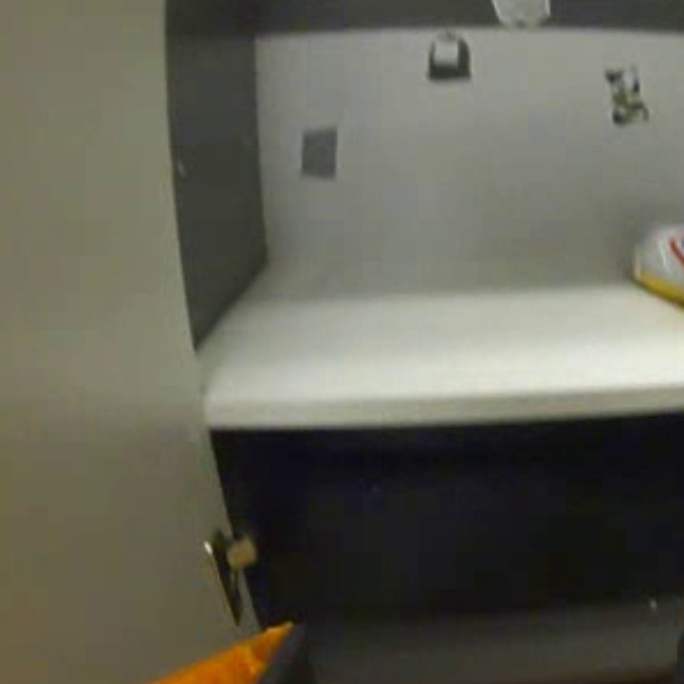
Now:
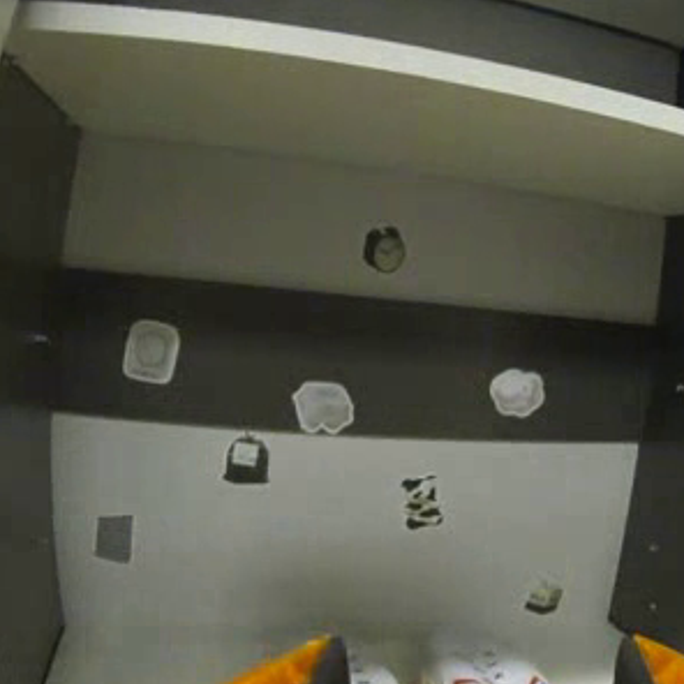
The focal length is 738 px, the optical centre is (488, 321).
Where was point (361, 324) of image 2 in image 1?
out of view
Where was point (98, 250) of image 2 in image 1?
out of view
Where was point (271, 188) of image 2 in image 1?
out of view
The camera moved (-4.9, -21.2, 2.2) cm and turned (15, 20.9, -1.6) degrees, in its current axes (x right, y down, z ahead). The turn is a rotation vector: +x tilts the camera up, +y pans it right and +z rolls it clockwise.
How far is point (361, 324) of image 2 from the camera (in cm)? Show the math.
Same point in image 1: out of view, so can't triangulate
Depth by eye: about 54.3 cm
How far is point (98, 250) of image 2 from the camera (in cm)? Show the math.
Same point in image 1: out of view, so can't triangulate
Depth by eye: about 46.5 cm
